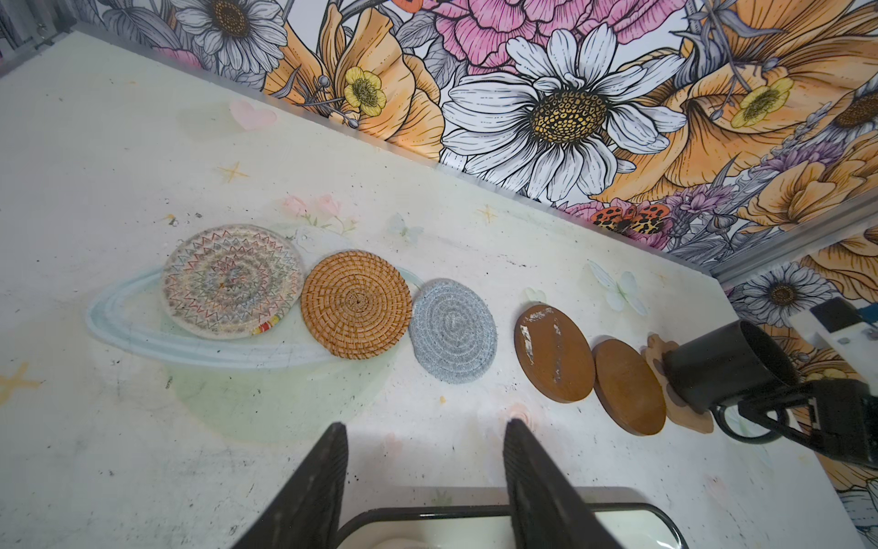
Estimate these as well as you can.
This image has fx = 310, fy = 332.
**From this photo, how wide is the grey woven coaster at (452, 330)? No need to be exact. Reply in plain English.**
4 in or so.

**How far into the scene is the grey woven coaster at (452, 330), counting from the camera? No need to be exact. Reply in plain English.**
It's about 13 in away.

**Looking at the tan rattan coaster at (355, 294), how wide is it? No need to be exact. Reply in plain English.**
Probably around 4 in.

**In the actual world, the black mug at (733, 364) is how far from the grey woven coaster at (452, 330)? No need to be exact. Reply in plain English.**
approx 13 in

